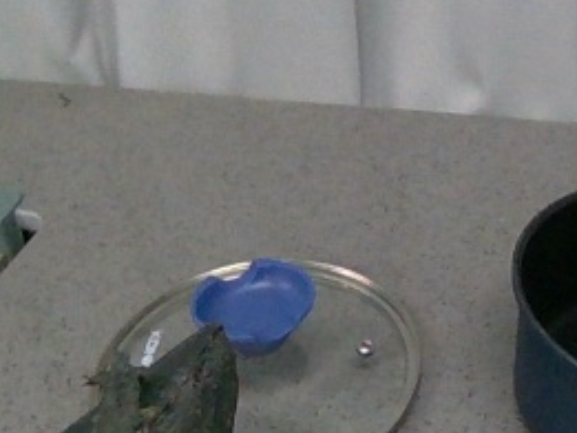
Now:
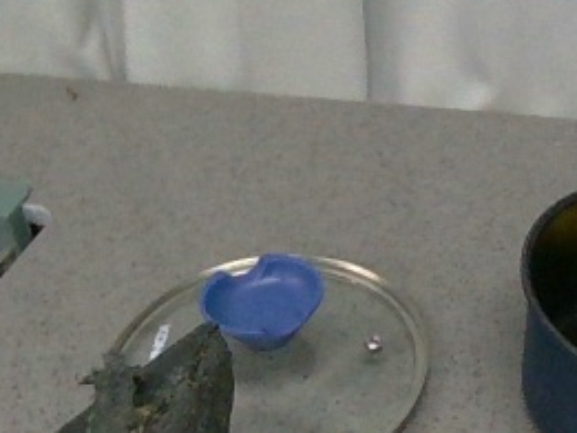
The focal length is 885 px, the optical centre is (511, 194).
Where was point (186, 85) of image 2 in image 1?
[179, 89]
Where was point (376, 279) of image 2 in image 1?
[369, 283]
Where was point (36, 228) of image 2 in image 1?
[28, 234]
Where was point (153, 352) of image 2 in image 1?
[147, 357]
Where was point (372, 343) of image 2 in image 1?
[364, 347]
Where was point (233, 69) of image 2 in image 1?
[225, 74]
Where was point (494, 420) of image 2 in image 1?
[485, 424]
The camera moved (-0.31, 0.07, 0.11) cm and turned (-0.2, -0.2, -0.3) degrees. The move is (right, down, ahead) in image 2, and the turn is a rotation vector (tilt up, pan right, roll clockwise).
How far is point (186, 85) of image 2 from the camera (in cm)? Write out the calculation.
In image 1: (179, 89)
Lens distortion: small
Without the rotation = (179, 89) rotated by (0.2, 0.2, 0.3) degrees = (183, 84)
Disparity in x = 183 - 186 = -3 px, too small to triangulate
Depth ~ 74.2 cm
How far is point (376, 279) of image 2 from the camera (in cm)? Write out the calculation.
In image 1: (369, 283)
Lens distortion: small
Without the rotation = (369, 283) rotated by (0.2, 0.2, 0.3) degrees = (372, 279)
Disparity in x = 372 - 376 = -4 px, too small to triangulate
Depth ~ 53.6 cm
